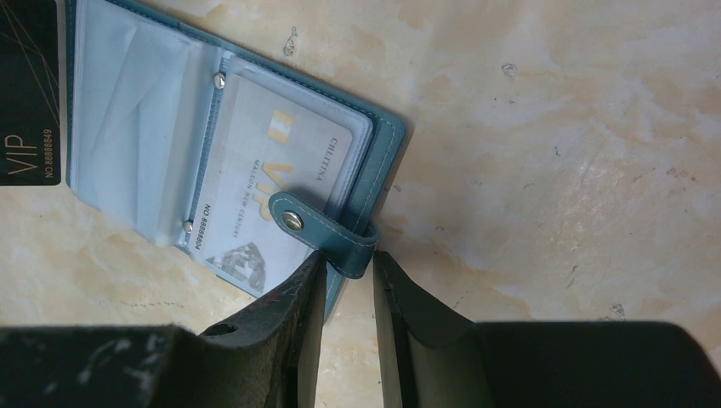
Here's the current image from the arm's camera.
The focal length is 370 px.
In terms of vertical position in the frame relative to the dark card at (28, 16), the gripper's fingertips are further down.
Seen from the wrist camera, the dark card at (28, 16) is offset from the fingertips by 13.2 cm to the left.
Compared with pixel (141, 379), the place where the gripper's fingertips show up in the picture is higher.
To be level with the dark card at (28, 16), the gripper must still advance 7.6 cm.
